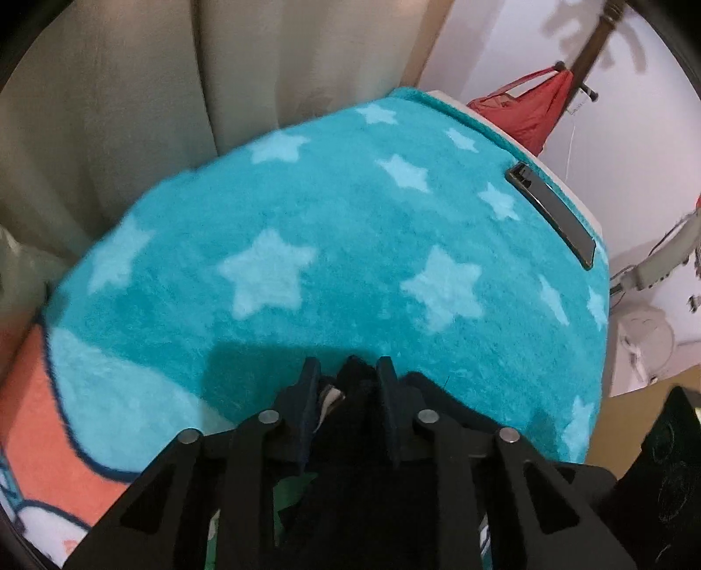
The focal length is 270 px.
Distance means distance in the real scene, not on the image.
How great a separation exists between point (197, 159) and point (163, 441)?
8.22 inches

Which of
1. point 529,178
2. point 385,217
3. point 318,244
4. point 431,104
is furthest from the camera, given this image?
point 431,104

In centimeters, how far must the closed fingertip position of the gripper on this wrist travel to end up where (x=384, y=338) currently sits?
2.5

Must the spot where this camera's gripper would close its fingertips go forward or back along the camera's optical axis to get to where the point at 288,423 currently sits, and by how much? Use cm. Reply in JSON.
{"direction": "back", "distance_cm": 5.6}

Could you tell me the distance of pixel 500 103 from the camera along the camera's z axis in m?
0.391

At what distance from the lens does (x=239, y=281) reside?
0.457 feet

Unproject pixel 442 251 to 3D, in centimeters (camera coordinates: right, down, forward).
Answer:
(6.5, -2.9, 17.6)

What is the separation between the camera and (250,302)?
5.35 inches

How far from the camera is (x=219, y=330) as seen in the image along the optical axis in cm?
12.6

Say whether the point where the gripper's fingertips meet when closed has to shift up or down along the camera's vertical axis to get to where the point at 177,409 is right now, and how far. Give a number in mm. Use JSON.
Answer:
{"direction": "down", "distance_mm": 22}

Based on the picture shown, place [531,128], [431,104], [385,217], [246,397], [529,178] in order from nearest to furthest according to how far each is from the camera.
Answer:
[246,397], [385,217], [529,178], [431,104], [531,128]

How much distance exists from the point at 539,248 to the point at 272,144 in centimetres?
26.1

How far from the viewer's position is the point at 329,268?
153 millimetres

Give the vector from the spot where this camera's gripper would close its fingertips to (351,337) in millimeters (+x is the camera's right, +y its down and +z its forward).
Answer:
(2, -12, 8)

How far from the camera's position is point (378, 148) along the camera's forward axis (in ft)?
0.722

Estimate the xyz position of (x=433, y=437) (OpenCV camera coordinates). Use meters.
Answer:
(0.024, 0.041, 0.066)

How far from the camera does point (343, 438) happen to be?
8.8 centimetres

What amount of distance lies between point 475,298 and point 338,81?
279 millimetres

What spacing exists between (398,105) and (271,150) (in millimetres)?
205

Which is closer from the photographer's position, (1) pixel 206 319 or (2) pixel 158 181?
(1) pixel 206 319

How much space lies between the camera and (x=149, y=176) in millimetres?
152

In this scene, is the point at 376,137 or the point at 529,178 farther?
the point at 529,178

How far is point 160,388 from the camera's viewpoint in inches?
4.18

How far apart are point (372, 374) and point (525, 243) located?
19.4 cm

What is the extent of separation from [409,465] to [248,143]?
9.82 inches

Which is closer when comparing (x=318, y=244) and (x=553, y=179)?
(x=318, y=244)

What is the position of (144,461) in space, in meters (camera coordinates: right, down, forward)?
(-0.104, 0.085, 0.087)
